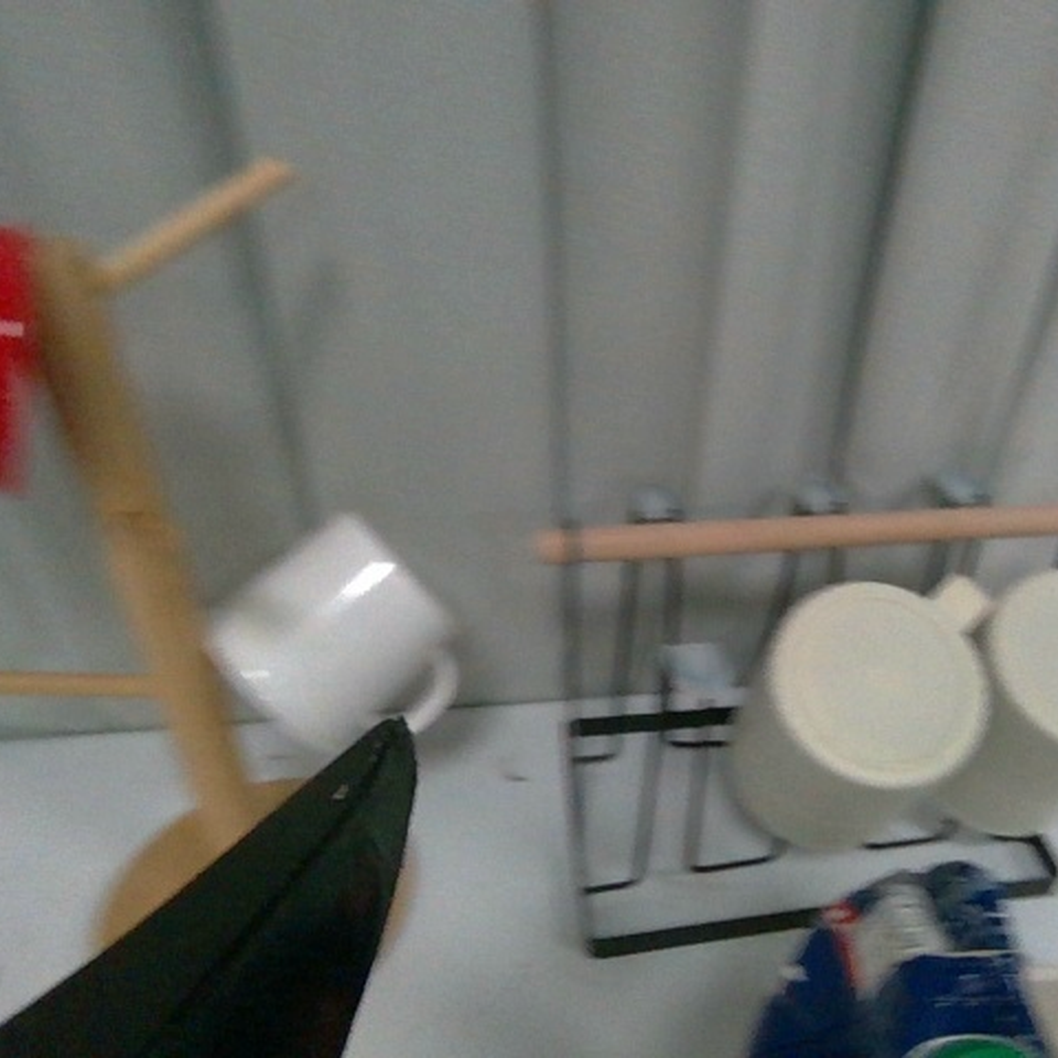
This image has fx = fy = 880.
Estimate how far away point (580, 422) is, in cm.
37.6
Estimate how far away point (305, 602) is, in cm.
30.9
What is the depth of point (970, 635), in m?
0.325
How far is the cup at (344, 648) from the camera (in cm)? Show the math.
Physical size ≈ 6.7 cm
Edges: (271, 718), (415, 582)
Size in pixels = √((415 - 271)² + (718 - 582)²) = 198 px
Depth = focal length · physical size / size in pixels = 880 · 6.7 / 198 = 29.8 cm
